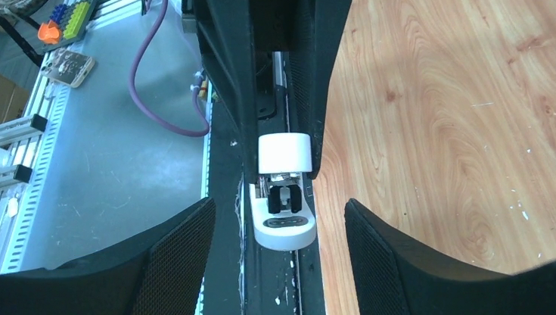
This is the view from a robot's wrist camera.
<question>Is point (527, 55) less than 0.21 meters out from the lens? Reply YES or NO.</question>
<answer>NO.</answer>
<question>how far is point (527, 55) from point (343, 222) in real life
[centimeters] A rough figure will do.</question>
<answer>About 29 centimeters.</answer>
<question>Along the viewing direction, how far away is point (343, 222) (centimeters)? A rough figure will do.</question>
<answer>About 37 centimeters.</answer>
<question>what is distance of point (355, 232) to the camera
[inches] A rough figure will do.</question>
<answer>About 5 inches.</answer>
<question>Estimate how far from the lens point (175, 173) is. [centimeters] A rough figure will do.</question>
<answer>About 49 centimeters.</answer>
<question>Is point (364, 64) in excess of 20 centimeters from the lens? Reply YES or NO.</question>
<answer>YES.</answer>
